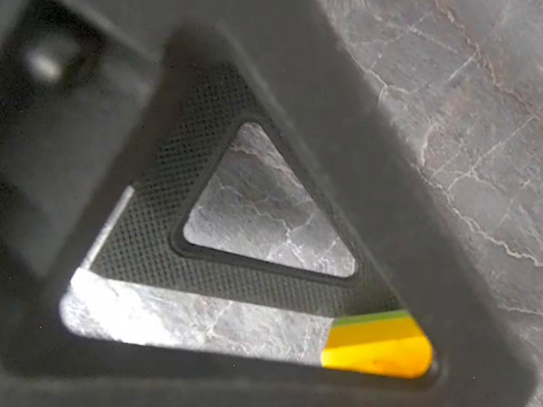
- Give the depth of the point at <183, 23> relative to the camera. A rough figure will do.
- 6 cm
- Give the depth of the point at <432, 154> relative to the camera. A rough figure will do.
- 17 cm
- Give the depth of the point at <348, 17> relative to the camera. A rough figure will do.
- 18 cm
- Give the depth of the point at <58, 262> relative to the camera. A rough figure will do.
- 6 cm
- Give the depth of the point at <295, 326> relative to the camera. A rough figure will do.
- 18 cm
- Give the depth of the point at <484, 397> relative to the camera. A rough figure will do.
- 7 cm
